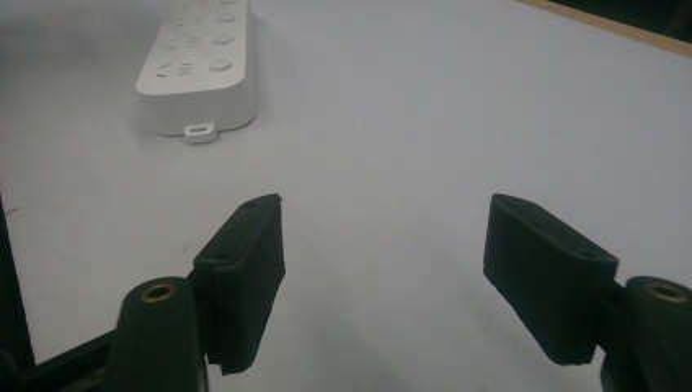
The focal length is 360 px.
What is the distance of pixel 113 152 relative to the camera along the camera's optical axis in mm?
222

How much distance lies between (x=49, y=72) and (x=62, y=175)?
0.145 m

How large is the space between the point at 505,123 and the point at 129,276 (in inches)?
9.66

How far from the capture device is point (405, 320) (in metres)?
0.149

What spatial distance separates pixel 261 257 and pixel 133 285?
116mm

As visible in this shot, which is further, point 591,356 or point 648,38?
point 648,38

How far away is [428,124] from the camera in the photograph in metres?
0.246

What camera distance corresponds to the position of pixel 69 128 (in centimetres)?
23.9

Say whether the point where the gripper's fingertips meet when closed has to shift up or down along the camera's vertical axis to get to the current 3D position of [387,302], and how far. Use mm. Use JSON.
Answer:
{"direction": "down", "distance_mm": 40}

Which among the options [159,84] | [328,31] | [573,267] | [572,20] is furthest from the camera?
[572,20]

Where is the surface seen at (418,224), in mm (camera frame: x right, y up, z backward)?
(38, -15, -185)

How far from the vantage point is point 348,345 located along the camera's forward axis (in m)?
0.142

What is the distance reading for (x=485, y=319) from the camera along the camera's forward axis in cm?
15.0

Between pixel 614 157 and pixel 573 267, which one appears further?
pixel 614 157

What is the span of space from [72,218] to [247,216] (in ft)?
0.517

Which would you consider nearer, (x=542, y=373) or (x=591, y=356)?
(x=591, y=356)

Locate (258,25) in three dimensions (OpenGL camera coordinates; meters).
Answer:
(-0.089, 0.175, -0.362)

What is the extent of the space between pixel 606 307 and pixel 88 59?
1.285 ft

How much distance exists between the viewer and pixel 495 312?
0.152 m

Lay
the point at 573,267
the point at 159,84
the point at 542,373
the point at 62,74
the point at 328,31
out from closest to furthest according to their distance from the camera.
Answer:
the point at 573,267
the point at 542,373
the point at 159,84
the point at 62,74
the point at 328,31

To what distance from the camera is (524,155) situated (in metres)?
0.225

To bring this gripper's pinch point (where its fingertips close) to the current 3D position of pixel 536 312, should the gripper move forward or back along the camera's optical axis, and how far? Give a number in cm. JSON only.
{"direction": "back", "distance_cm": 3.2}

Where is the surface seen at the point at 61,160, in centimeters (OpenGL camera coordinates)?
(-17.5, 2.1, -21.7)

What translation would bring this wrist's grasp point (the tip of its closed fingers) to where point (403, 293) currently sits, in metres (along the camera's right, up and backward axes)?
(0.017, -0.037, -0.046)

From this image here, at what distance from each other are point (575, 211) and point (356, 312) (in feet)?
0.441

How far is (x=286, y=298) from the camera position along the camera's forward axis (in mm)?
156

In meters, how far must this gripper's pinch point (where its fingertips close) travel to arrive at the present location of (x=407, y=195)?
0.091
